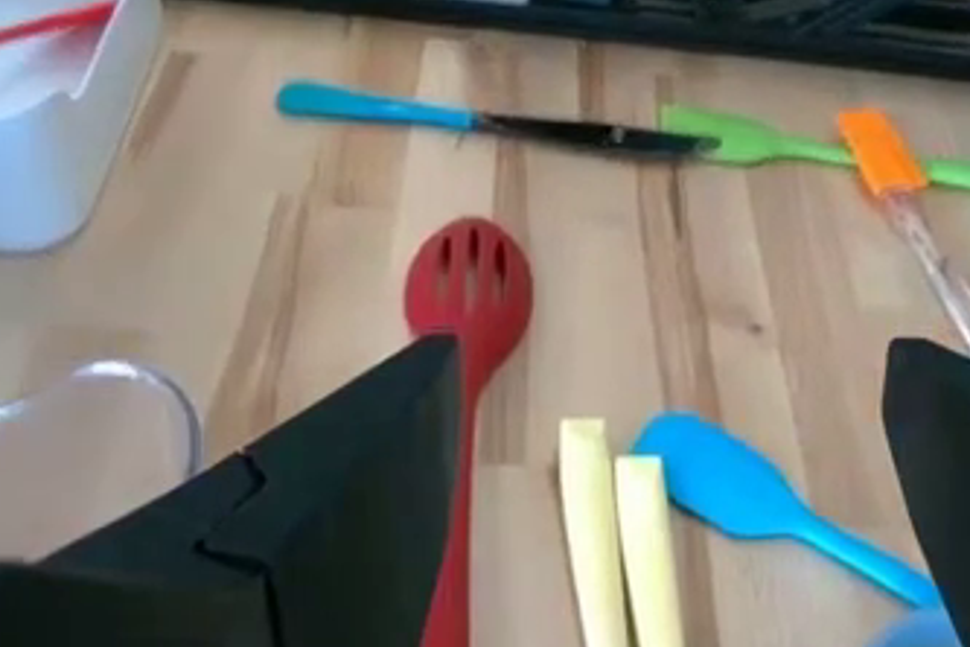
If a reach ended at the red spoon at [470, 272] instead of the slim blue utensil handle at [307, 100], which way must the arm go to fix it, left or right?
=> left
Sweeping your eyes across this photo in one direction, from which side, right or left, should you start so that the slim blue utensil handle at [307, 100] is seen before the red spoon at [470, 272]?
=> left
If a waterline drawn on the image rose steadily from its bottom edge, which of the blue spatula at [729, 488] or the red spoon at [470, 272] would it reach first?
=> the blue spatula
